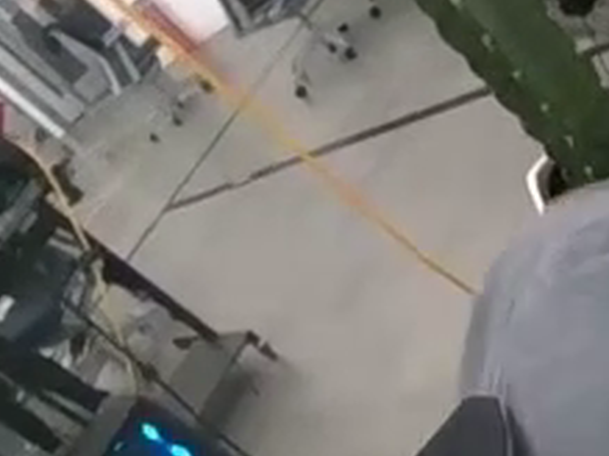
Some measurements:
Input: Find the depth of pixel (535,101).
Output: approximately 59.1 centimeters
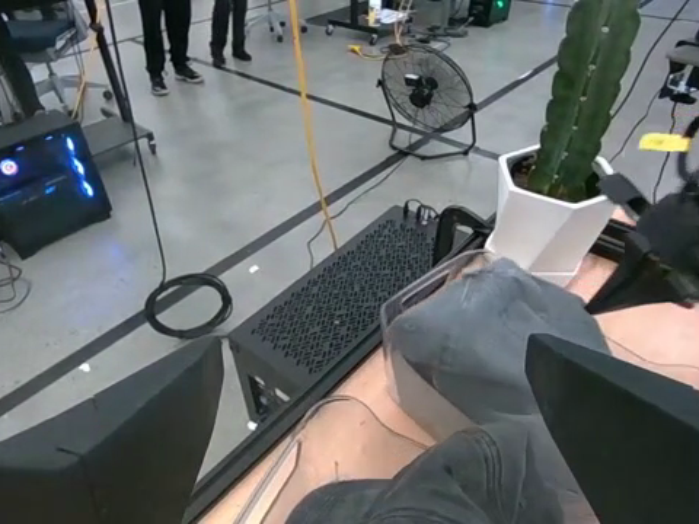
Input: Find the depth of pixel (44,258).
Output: approximately 199.3 centimeters
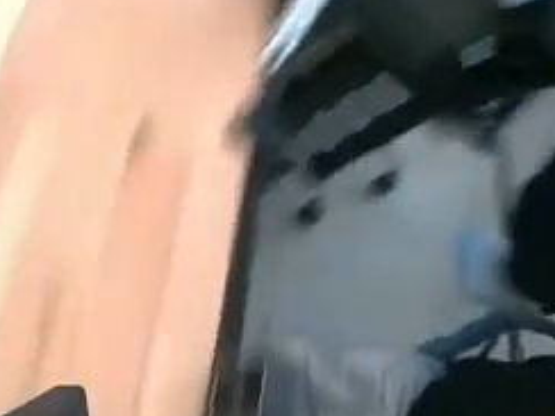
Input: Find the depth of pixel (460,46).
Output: approximately 76.7 centimeters
